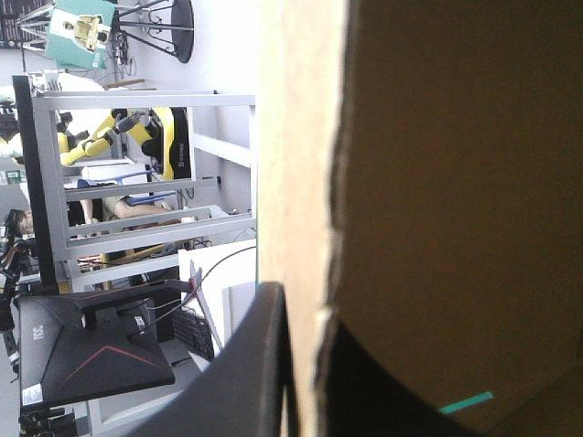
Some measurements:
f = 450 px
From the camera, how far is the surface at column 249, row 393, in millimetres? Answer: I'd estimate 70 millimeters.
Is the surface at column 236, row 388 less than 50 millimeters from the camera? Write 1 for yes and 0 for no. Answer: 0
Report the depth value at the surface at column 378, row 400. Report lengths in millimetres. Answer: Estimated at 68 millimeters.
Is the surface at column 204, row 375 or is the surface at column 260, row 301 the farther one from the camera? Answer: The surface at column 260, row 301, by depth.
Estimate the distance that separates the surface at column 234, row 417 and the surface at column 378, row 400. Report lengths in millimetres. Answer: 21 millimeters
For this image, determine the depth of the surface at column 234, row 417. Report lengths in millimetres. Answer: The surface at column 234, row 417 sits about 64 millimeters away.
the surface at column 259, row 364 further than 41 millimeters from cam
Write 1 for yes and 0 for no. Answer: 1
What's the as-the-crow-flies distance from the surface at column 249, row 393 to the surface at column 259, row 364, in millimetres? Answer: About 9 millimeters apart.
